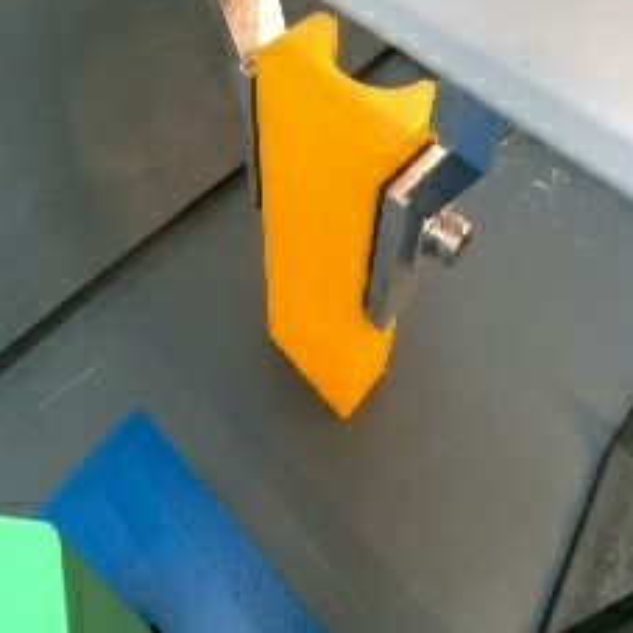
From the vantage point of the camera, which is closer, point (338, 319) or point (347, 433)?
point (338, 319)

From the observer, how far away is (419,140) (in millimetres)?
110

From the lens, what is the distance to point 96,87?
0.674 ft

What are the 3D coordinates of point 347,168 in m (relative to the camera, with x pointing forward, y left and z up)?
(0.113, -0.008, 0.029)

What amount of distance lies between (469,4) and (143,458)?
0.109m

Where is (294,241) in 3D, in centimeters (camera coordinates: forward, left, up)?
(14.3, 0.7, 1.8)

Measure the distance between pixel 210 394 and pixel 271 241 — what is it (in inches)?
2.50

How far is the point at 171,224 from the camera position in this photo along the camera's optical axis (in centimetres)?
23.6

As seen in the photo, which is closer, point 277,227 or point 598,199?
point 277,227

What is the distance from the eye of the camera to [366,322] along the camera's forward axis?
0.481 feet

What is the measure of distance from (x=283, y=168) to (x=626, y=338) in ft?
0.579

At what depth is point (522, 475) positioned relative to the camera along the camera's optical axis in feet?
0.568

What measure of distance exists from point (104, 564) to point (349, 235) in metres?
0.090

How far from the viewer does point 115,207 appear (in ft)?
0.691

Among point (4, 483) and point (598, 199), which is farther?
point (598, 199)

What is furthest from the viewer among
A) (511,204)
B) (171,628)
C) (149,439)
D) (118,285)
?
(511,204)

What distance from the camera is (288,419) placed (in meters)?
0.182

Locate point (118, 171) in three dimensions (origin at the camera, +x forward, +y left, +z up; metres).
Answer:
(0.211, 0.098, 0.054)

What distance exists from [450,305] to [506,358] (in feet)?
0.103

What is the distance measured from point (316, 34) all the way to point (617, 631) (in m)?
0.137

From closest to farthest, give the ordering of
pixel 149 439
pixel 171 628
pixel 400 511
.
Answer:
pixel 171 628 < pixel 149 439 < pixel 400 511

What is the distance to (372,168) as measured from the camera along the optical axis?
0.107m

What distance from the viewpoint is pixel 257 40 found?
4.95 inches
